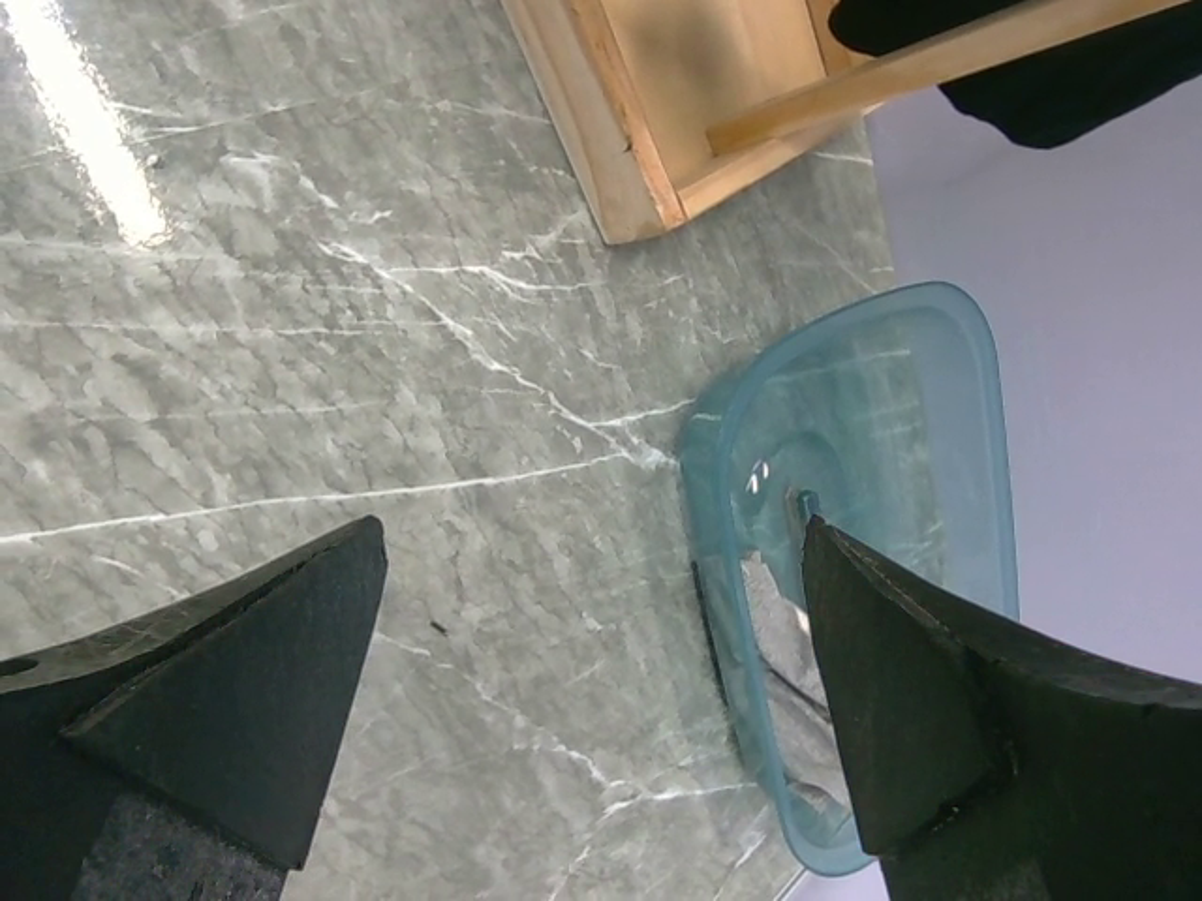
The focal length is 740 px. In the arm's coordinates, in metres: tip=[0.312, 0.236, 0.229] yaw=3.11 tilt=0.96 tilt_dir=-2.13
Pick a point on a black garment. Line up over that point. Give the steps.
Black garment: pixel (1048, 98)
Where the gripper would land: (318, 453)
Error right in the picture ≈ 0.323 m
Error up in the picture ≈ 0.175 m
Picture right, in the arm's axes = (cos(yaw), sin(yaw)) = (cos(3.11), sin(3.11)) = (-1.000, 0.032)
Picture up, in the arm's axes = (-sin(yaw), cos(yaw)) = (-0.032, -1.000)
Move = error right × picture right + error up × picture up = 0.323 × (-1.000, 0.032) + 0.175 × (-0.032, -1.000) = (-0.329, -0.165) m
Goal = tip + move = (0.312, 0.236) + (-0.329, -0.165) = (-0.017, 0.071) m
Distance to move = √((-0.329)² + (-0.165)²) = 0.368 m
Lined up before the move (within 0.02 m)? 0.368 ≥ 0.02, so no
